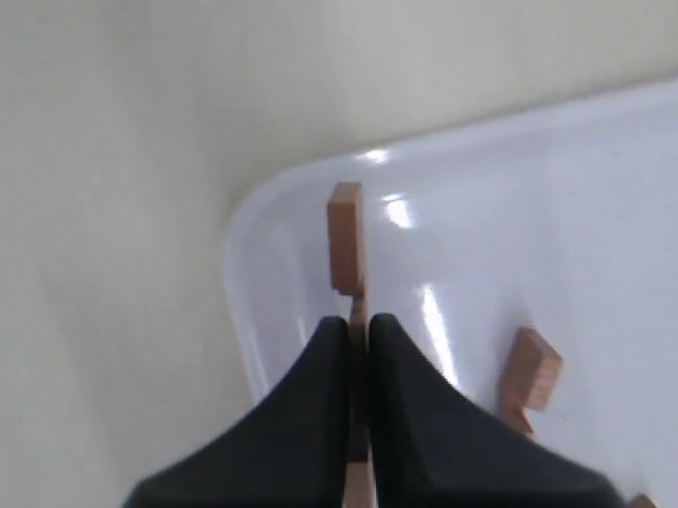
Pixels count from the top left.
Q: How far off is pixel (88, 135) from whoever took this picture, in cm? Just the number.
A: 17.2
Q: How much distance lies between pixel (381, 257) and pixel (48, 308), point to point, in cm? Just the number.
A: 11.6
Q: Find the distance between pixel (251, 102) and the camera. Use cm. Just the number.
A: 17.1
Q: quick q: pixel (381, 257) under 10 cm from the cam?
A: no
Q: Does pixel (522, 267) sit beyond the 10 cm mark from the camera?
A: yes
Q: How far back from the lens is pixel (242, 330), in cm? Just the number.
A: 18.2
